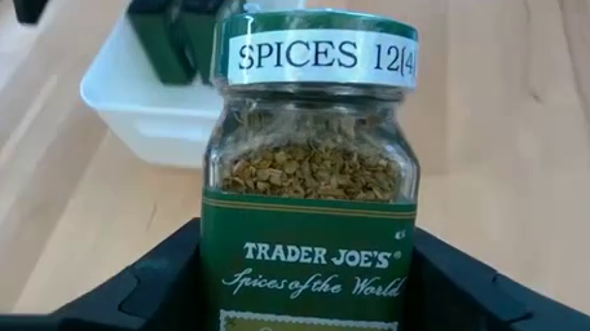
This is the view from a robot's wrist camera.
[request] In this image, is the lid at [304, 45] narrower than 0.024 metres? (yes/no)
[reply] Yes
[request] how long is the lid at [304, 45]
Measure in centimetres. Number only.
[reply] 3.9
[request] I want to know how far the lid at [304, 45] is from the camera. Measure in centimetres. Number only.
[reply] 7.3
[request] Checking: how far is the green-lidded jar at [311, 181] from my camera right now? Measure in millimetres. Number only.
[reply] 75
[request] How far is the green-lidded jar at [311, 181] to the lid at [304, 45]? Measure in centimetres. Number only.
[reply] 2.4
